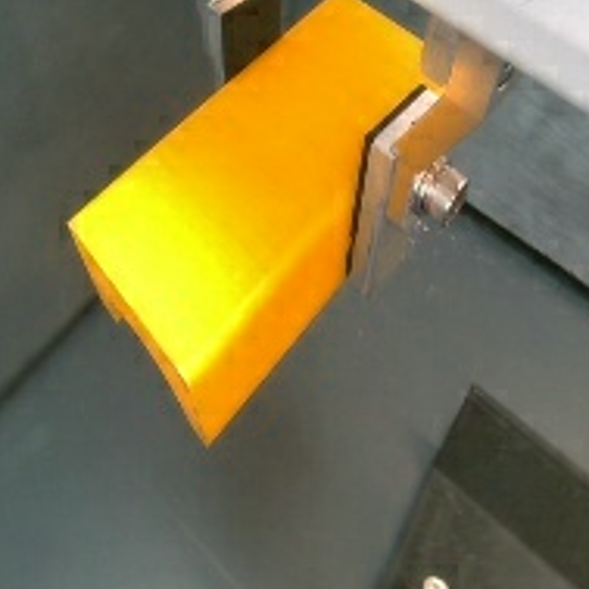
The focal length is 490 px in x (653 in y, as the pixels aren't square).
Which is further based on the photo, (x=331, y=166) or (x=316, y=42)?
(x=316, y=42)

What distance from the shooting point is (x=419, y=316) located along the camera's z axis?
322mm

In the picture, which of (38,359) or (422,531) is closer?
(422,531)

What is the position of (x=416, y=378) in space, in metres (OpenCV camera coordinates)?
(0.074, 0.039, 0.302)

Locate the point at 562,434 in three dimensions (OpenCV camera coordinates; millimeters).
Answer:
(158, 62, 293)

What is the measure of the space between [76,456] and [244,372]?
0.187 meters

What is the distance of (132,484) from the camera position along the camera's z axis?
0.258 m

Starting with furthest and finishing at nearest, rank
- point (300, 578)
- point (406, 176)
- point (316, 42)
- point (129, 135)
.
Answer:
point (129, 135)
point (300, 578)
point (316, 42)
point (406, 176)

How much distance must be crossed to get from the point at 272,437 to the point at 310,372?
3.9 cm

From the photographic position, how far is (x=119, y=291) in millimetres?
110

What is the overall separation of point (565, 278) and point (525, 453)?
13.7 centimetres

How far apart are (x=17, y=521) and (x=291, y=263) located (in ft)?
0.702

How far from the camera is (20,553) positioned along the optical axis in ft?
0.780

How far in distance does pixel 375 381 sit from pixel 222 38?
0.200m

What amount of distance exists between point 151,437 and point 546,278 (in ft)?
0.902

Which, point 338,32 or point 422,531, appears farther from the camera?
point 422,531

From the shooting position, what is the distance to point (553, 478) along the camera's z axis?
24.8cm

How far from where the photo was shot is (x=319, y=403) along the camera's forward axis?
0.289 m

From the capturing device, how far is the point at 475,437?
0.855 feet

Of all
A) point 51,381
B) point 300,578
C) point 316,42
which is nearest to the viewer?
point 316,42

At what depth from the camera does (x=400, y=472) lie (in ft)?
0.902

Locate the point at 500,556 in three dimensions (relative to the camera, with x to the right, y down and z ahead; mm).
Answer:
(105, 101, 253)

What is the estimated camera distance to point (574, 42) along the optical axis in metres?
0.059
